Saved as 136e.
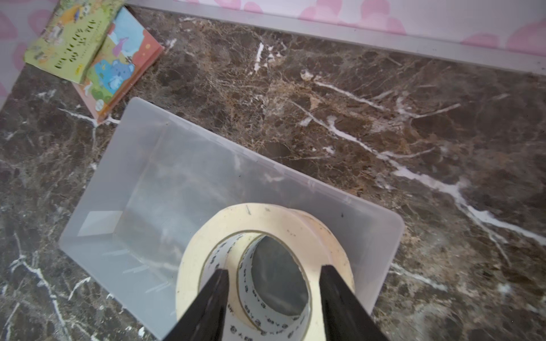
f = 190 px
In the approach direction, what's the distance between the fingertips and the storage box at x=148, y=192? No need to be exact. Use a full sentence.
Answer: Moving straight along its axis, the tool tip reaches the level of the storage box at x=148, y=192 after 154 millimetres.
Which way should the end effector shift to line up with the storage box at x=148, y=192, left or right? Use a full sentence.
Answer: Relative to my fingers, the storage box at x=148, y=192 is on my left.
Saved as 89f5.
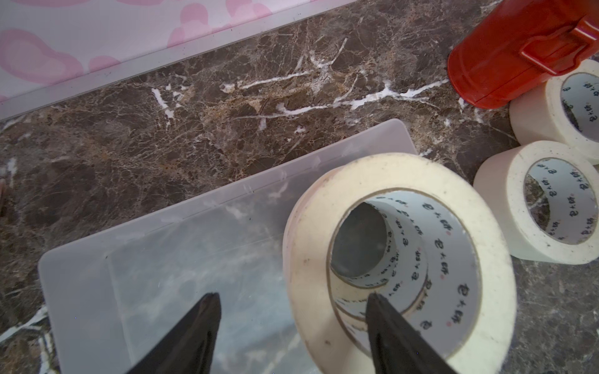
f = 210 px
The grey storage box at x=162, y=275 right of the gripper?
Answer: no
